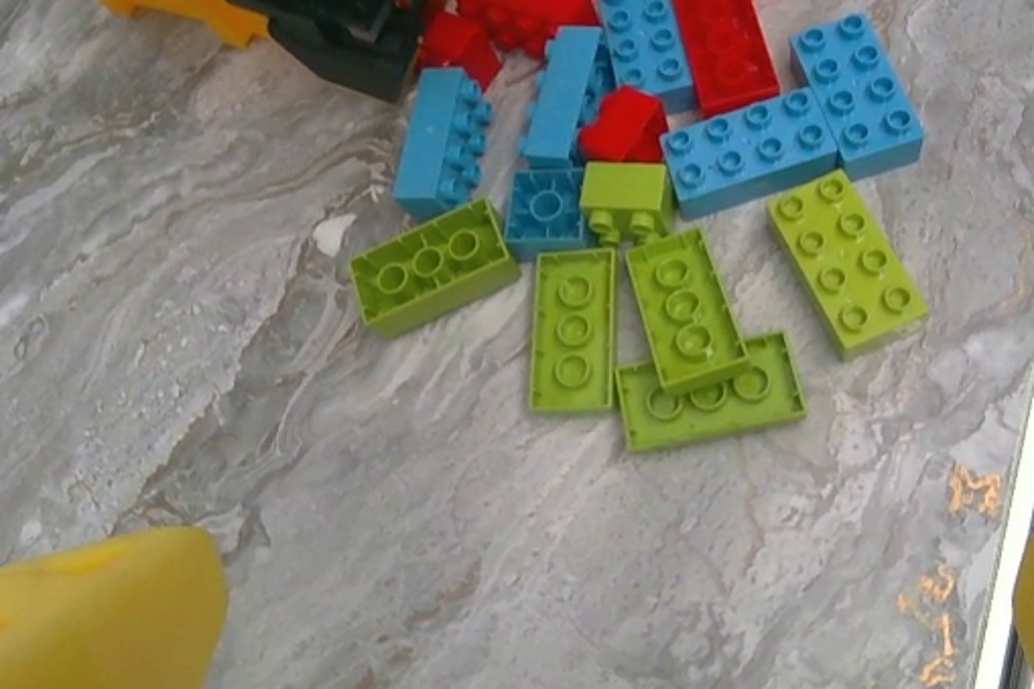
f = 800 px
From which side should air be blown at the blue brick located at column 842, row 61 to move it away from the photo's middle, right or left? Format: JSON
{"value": "left"}

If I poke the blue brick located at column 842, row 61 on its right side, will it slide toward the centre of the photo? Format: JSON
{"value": "yes"}

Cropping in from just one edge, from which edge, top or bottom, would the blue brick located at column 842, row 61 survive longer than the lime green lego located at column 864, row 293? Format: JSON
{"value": "bottom"}

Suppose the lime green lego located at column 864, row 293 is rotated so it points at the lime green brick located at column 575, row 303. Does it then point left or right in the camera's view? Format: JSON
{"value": "left"}

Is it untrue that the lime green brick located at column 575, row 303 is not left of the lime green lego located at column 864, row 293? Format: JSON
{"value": "yes"}

